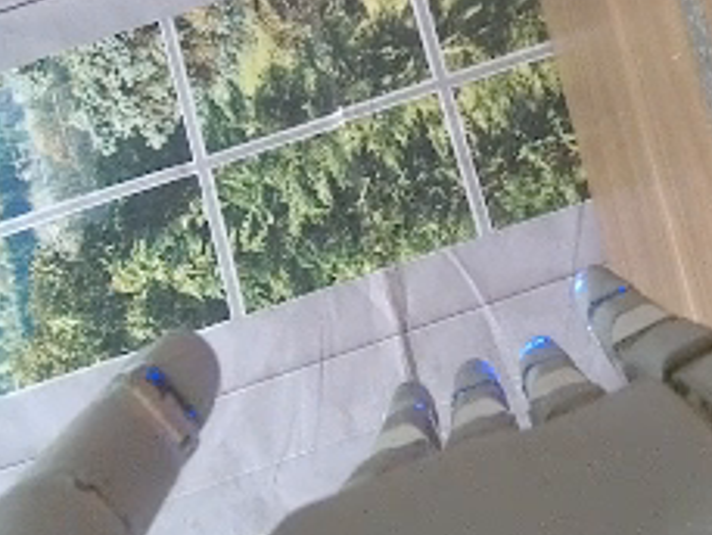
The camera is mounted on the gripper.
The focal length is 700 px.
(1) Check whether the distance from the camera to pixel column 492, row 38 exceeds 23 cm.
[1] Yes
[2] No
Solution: 1
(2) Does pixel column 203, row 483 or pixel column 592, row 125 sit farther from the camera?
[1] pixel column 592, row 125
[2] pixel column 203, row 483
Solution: 2
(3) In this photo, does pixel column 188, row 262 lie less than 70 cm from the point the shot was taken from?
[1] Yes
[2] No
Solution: 1
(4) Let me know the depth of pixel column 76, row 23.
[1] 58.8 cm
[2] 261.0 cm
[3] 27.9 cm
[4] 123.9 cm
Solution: 1
